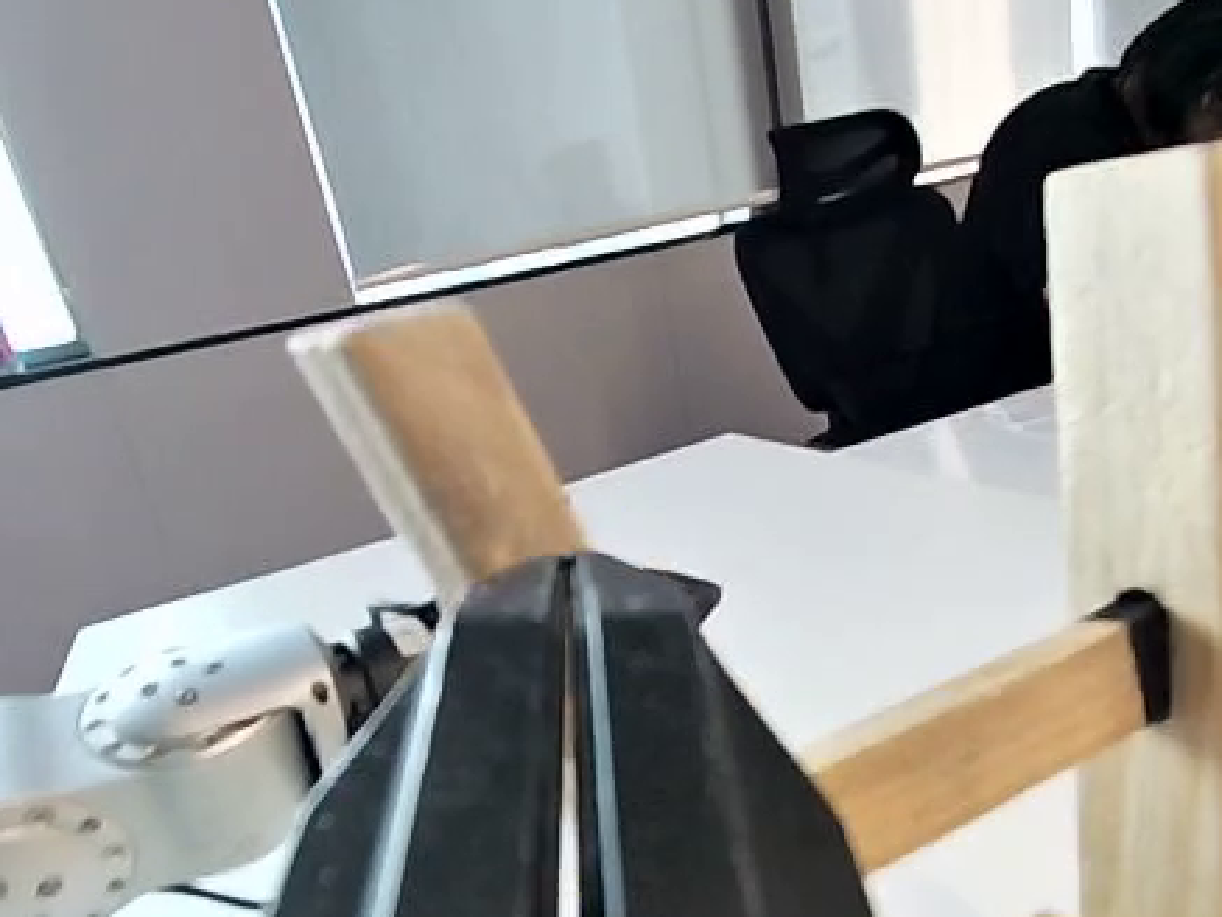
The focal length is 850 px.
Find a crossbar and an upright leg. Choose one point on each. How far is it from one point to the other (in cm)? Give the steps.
Crossbar: pixel (977, 733), depth ~ 15.9 cm
Upright leg: pixel (1192, 457), depth ~ 15.9 cm
Offset in the image plane ~ 6.6 cm
Depth offset = 15.9 - 15.9 = 0.0 cm
Total distance = sqrt(offset in the image plane**2 + depth offset**2) = sqrt(6.6**2 + 0.0**2) = 6.6 cm
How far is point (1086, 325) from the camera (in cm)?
17.2
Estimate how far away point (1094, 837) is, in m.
0.207
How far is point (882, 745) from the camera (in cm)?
15.4
